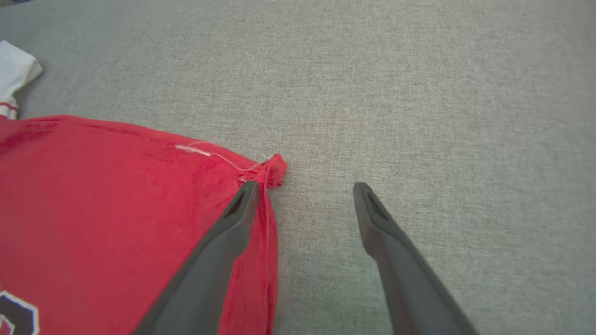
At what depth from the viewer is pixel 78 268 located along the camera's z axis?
0.442 ft

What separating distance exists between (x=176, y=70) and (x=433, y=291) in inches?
8.14

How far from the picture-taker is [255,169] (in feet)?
0.44

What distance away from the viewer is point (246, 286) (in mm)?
122

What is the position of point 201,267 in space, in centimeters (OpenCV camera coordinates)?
(-2.7, 2.9, 6.5)

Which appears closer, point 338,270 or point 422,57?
point 338,270

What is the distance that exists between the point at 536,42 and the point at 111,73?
32.7 centimetres

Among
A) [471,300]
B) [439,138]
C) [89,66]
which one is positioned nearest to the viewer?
[471,300]

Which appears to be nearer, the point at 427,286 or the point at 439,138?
the point at 427,286

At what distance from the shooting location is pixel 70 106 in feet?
0.60

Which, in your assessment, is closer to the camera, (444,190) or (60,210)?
(444,190)

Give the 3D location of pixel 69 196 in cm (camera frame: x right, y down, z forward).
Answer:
(-15.6, 2.1, 15.0)

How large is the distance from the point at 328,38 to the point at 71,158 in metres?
0.21

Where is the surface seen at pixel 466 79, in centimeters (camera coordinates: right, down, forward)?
(11.0, -5.7, 14.5)

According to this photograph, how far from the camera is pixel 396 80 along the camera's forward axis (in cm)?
15.0

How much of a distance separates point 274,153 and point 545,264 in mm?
153

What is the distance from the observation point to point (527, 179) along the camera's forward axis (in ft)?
0.40

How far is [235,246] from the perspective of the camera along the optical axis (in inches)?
3.16

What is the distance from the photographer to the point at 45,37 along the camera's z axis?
0.23 m

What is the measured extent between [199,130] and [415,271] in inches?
5.74

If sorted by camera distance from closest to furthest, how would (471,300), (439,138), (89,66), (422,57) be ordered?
(471,300) < (439,138) < (422,57) < (89,66)

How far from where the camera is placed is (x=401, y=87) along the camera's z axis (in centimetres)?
14.8
